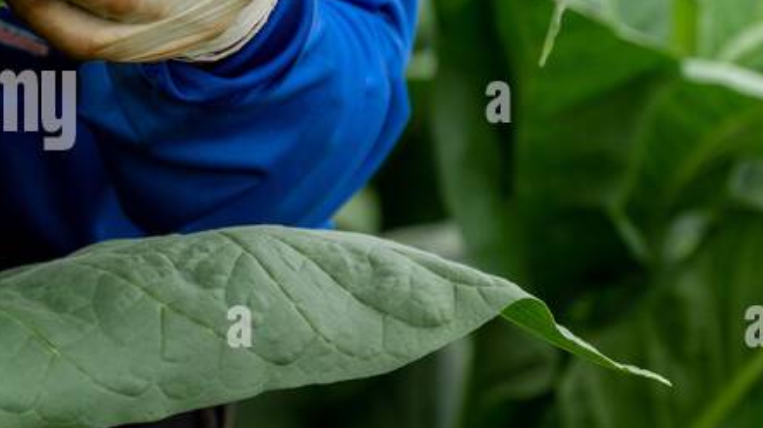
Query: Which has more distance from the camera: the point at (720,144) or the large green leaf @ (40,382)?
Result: point at (720,144)
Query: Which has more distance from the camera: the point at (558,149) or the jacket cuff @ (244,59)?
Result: point at (558,149)
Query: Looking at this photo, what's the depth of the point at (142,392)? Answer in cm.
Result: 125.0
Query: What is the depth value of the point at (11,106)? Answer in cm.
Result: 158.7
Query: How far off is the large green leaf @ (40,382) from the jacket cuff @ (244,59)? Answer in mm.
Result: 207
